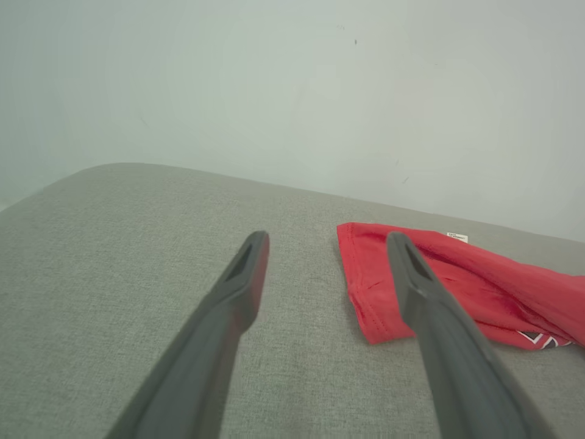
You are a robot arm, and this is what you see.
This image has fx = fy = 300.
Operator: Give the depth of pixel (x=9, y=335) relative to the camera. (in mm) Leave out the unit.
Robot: 209
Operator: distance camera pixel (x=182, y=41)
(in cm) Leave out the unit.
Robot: 57.6
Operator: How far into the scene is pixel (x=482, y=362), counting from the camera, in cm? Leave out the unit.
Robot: 5.8
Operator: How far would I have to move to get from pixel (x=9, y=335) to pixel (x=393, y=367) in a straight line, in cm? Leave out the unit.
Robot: 28.0
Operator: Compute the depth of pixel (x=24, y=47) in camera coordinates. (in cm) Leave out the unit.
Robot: 59.5
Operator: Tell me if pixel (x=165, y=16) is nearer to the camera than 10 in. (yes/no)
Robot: no
